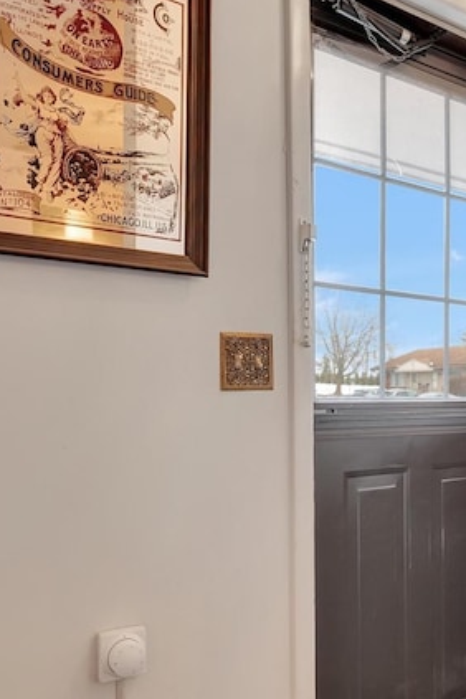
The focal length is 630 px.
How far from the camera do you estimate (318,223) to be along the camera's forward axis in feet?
5.19

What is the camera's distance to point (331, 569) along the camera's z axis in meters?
1.54

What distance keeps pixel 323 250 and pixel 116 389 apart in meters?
0.68

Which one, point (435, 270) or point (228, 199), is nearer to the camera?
point (228, 199)

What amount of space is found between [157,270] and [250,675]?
2.73 feet

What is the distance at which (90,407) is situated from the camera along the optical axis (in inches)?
45.5

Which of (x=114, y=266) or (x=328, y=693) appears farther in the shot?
(x=328, y=693)

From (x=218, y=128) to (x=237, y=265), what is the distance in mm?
271

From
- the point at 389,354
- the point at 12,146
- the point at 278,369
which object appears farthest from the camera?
the point at 389,354

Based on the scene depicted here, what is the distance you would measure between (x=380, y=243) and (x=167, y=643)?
1094 mm

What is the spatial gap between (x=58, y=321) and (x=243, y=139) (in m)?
0.53

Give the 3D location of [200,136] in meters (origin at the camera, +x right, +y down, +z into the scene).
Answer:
(-0.05, -0.40, 1.26)

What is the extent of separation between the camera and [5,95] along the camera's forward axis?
1.11 m

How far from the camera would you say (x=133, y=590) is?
1.17 meters

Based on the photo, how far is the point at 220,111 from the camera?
4.25 ft

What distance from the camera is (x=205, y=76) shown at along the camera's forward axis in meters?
1.27

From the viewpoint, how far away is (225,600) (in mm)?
1250

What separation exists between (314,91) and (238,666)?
1351 millimetres

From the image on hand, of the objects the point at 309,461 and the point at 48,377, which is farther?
the point at 309,461

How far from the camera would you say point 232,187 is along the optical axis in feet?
4.26

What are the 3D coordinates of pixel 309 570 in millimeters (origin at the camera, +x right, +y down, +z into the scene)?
(172, 481, 1327)

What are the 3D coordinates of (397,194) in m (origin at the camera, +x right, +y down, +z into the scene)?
(0.46, -0.42, 1.70)

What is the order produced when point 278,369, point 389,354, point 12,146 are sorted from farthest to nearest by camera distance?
point 389,354 → point 278,369 → point 12,146
